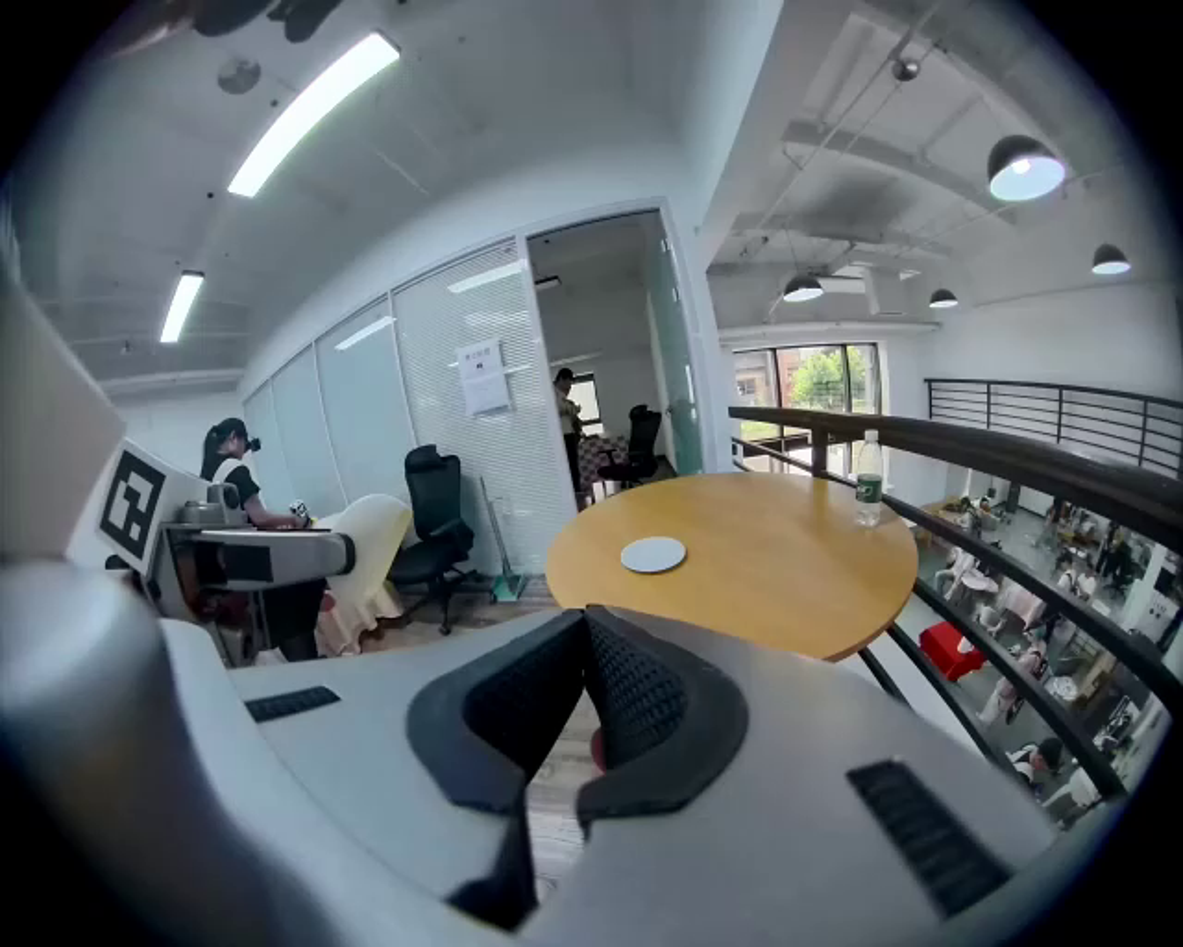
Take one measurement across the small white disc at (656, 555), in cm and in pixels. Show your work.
Physical size ≈ 15.2 cm
Endpoints: (621, 555), (686, 555)
Apparent size = 686 − 621 = 65 px
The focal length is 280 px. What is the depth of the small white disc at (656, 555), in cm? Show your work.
Depth = focal length × physical size / apparent size = 280 × 15.2 / 65 = 65.5 cm
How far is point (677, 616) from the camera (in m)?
0.433
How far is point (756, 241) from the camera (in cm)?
295.2
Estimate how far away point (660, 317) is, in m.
2.048
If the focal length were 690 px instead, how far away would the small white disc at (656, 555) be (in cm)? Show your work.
Depth = focal length × physical size / apparent size = 690 × 15.2 / 65 = 161.4 cm
